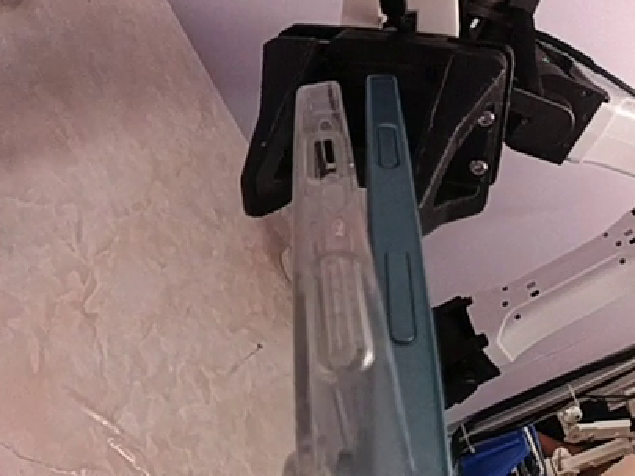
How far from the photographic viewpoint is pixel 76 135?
0.34 metres

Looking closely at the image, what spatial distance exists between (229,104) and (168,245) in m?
0.36

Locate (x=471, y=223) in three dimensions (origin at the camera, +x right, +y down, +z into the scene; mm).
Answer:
(202, -21, 713)

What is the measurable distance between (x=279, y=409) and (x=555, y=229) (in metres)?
0.47

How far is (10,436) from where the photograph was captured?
19.8cm

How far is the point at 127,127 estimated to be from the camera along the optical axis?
0.41 m

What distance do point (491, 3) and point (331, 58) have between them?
119 millimetres

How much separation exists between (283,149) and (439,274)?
597 millimetres

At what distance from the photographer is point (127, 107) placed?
0.42 meters

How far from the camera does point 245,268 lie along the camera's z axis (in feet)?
1.58

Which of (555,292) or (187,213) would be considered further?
(555,292)

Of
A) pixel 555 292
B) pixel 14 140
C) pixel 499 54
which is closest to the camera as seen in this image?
pixel 499 54

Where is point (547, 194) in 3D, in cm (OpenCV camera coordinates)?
(30.0, -6.0, 68.3)

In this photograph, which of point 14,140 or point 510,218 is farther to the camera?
point 510,218

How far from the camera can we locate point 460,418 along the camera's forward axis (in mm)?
804

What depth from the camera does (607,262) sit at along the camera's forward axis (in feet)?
1.65

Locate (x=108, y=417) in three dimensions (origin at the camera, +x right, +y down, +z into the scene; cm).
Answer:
(-10.7, 8.8, 25.7)

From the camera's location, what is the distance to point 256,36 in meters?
0.67

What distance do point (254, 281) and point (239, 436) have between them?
16.6cm

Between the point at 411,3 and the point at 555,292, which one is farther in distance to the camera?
the point at 555,292

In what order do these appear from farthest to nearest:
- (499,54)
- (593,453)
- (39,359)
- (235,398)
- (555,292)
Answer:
1. (593,453)
2. (555,292)
3. (235,398)
4. (39,359)
5. (499,54)

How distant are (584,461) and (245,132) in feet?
3.88

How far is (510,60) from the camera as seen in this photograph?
207 millimetres
